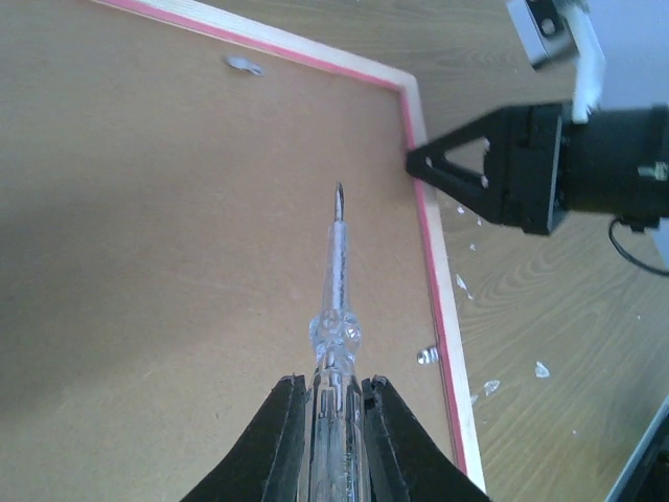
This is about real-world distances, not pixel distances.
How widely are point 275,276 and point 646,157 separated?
0.194 metres

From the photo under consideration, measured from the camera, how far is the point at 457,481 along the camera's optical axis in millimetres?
54

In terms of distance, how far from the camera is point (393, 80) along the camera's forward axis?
331 mm

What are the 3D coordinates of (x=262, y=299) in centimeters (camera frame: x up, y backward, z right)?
(-2.4, -22.4, -3.8)

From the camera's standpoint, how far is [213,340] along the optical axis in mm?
205

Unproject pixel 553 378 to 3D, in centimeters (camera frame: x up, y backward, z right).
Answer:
(-10.4, -34.5, 18.7)

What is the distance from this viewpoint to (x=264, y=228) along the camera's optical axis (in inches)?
9.29

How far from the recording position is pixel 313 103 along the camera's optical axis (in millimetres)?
279

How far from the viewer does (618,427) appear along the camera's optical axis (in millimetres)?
378

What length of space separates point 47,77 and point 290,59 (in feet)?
0.481

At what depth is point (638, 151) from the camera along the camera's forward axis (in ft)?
0.634

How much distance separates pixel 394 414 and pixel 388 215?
8.99 inches

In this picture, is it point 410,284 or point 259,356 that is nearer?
point 259,356

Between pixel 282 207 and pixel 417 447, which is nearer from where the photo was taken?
pixel 417 447

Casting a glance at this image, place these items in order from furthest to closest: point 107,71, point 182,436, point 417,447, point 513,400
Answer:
point 513,400
point 107,71
point 182,436
point 417,447

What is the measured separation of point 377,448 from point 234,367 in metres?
0.157

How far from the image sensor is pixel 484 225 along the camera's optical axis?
347 mm

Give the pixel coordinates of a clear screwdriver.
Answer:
[332, 293]
